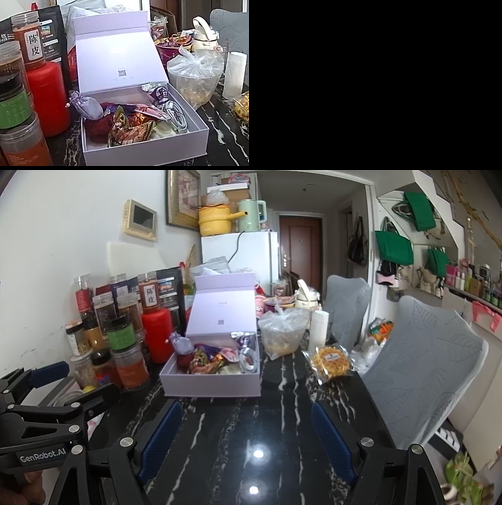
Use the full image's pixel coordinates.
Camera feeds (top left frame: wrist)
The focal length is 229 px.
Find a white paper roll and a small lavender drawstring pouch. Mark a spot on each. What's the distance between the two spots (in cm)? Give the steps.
White paper roll: pixel (233, 74), depth ~ 55.6 cm
Small lavender drawstring pouch: pixel (86, 106), depth ~ 43.6 cm
Difference across the image ~ 36.5 cm
Depth difference = 55.6 - 43.6 = 12.0 cm
Total distance = sqrt(difference across the image**2 + depth difference**2) = sqrt(36.5**2 + 12.0**2) = 38.4 cm
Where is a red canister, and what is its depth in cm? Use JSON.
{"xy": [49, 98], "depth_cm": 45.2}
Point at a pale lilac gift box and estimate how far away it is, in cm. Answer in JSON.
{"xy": [146, 154], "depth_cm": 38.1}
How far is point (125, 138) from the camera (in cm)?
41.2
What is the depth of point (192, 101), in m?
0.557
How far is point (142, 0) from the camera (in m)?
1.155
